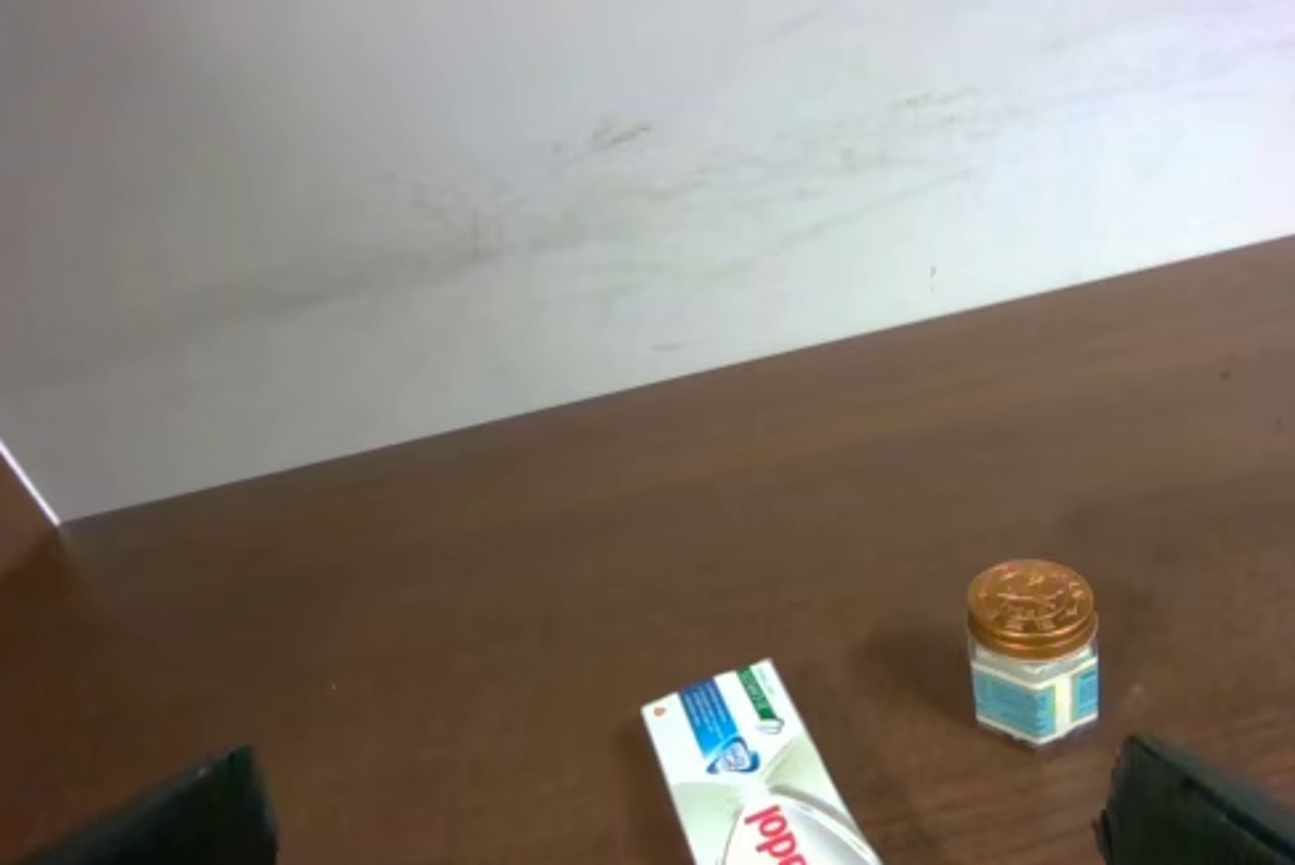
Given a 80mm finger opening, is the small gold-lidded jar narrow enough? Return a boolean.
true
If the camera stays put, does the small gold-lidded jar need to go right or left to end up horizontally centred?
left
